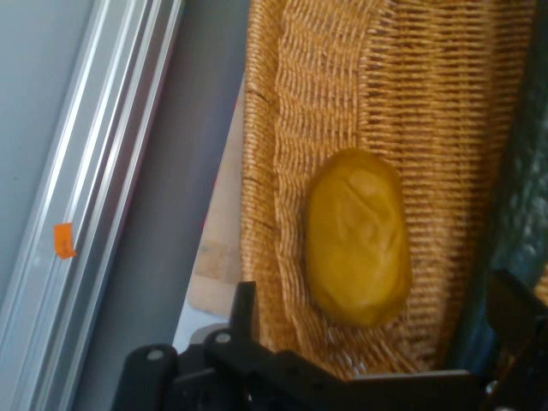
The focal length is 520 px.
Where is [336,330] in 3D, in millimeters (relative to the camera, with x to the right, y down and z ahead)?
(34, 68, 281)

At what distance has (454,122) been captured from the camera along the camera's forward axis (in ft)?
0.973

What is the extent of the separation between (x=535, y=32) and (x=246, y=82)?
5.52 inches

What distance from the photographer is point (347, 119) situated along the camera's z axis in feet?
1.023

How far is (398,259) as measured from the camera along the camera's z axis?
0.245 meters

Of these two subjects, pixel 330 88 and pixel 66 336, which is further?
pixel 66 336

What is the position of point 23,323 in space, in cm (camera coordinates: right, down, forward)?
(-21.6, 10.2, 45.0)

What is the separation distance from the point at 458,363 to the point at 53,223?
35.5 centimetres

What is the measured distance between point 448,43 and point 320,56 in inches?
2.93

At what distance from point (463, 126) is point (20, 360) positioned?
0.399 meters

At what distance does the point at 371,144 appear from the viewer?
309 millimetres

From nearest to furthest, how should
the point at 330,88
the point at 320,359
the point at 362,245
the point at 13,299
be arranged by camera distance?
1. the point at 362,245
2. the point at 320,359
3. the point at 330,88
4. the point at 13,299

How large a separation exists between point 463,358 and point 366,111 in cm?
14.9

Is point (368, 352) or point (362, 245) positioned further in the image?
point (368, 352)

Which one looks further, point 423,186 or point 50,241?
point 50,241

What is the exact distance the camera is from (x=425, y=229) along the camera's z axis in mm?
289

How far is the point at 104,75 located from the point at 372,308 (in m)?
0.340

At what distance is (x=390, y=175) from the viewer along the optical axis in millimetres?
260

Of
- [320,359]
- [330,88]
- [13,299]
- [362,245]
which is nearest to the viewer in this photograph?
[362,245]

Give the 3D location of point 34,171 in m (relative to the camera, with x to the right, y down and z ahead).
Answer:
(-0.214, -0.030, 0.467)

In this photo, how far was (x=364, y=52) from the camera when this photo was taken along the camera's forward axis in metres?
0.317

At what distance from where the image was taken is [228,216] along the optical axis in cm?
34.0

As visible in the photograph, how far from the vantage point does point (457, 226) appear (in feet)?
0.933
